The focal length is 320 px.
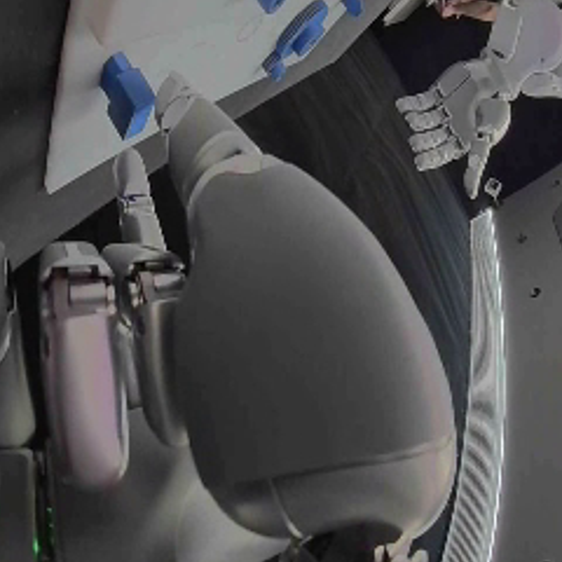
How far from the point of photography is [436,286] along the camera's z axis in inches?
73.18

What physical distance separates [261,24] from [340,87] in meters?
1.558

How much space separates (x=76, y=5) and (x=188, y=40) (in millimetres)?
80

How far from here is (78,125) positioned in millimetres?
125

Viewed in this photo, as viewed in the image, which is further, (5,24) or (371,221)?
(371,221)

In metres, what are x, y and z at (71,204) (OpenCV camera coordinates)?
(-0.164, -0.044, 0.206)

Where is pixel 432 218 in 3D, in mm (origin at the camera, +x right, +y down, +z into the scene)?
(1067, -308, 2098)

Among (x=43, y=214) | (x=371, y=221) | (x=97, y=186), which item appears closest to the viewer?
(x=43, y=214)

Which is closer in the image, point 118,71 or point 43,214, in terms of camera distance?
point 118,71

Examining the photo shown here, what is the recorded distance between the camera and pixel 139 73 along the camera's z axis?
0.108 meters

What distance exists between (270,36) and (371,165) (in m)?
1.438

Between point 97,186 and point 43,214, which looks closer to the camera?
point 43,214

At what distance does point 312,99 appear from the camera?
50.85 inches

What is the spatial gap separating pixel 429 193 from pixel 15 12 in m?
2.533

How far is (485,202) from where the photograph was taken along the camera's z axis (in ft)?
9.865

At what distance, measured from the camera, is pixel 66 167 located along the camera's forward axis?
0.485 feet

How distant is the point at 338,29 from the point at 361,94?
1.500 m

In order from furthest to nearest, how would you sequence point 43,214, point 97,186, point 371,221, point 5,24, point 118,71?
point 371,221
point 97,186
point 43,214
point 118,71
point 5,24

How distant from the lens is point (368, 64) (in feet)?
6.872

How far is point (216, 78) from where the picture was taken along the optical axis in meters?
0.225

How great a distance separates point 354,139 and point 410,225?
1.817 feet

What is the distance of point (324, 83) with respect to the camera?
1.429 metres

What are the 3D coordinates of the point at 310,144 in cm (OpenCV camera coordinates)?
(12.4, -42.1, 118.2)
